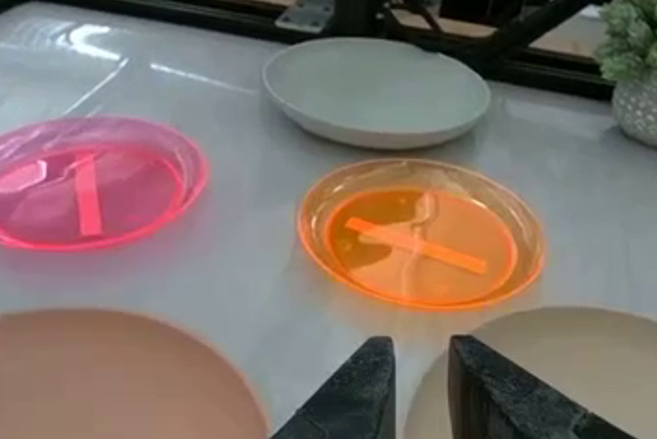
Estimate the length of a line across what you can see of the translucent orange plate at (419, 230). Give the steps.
Real size ~ 15.7 cm
Edge pixels: (303, 204), (542, 263)
Apparent size = sqrt((542 - 303)**2 + (263 - 204)**2) = 246 px
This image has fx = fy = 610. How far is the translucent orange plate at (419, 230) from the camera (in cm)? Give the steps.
Distance from the camera = focal length * real size / apparent size = 610 * 15.7 / 246 = 38.9 cm
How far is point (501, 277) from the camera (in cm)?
36.8
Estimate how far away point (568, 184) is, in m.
0.473
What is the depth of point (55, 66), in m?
0.539
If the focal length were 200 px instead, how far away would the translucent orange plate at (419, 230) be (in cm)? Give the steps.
Distance from the camera = focal length * real size / apparent size = 200 * 15.7 / 246 = 12.8 cm
